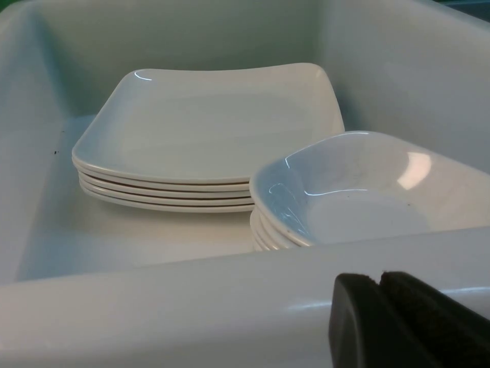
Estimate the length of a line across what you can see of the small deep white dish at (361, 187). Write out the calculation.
True span ~ 13.0 cm
Edge pixels: (253, 197), (481, 171)
Apparent span = sqrt((481 - 253)**2 + (197 - 171)**2) = 229 px
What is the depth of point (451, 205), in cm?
26.5
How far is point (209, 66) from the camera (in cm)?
58.6
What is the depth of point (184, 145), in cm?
43.9
